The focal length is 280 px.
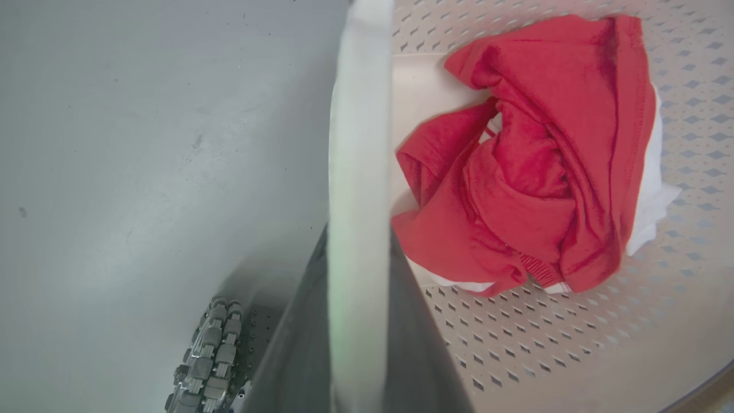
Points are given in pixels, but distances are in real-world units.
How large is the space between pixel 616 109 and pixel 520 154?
7.5cm

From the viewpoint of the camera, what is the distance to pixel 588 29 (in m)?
0.204

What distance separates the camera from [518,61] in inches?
8.08

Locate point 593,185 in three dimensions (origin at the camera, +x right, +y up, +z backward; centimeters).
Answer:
(17.0, 0.9, -20.8)

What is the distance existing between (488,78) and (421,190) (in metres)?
0.106

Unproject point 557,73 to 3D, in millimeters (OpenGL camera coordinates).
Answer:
(143, 93, -208)

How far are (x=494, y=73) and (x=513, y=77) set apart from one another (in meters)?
0.016

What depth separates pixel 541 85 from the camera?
207mm

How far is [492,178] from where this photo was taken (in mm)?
214

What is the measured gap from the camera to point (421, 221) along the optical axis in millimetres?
230

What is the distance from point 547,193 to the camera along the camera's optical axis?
0.220 metres

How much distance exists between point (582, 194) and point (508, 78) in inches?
4.14

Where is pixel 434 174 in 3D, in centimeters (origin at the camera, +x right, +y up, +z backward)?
(6.1, 2.1, -25.4)

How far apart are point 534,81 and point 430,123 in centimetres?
8.5

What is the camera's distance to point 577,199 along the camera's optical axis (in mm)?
211

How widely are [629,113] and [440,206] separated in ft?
0.498

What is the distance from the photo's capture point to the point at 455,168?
0.788 ft

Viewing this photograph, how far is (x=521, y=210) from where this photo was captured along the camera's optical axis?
0.211 m
